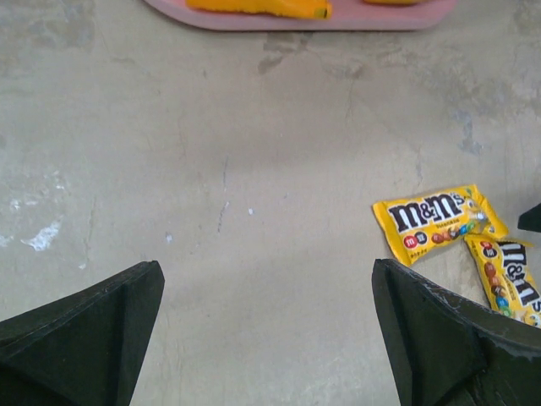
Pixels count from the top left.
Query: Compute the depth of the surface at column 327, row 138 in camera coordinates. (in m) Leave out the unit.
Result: 0.355
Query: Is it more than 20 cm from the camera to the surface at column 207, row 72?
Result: Yes.
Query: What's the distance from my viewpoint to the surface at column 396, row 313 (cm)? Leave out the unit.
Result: 12.0
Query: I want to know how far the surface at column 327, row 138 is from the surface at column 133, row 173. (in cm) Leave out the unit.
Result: 18.1
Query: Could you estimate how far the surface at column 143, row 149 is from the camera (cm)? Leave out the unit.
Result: 30.6
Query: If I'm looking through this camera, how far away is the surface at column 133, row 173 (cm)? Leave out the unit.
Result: 29.9
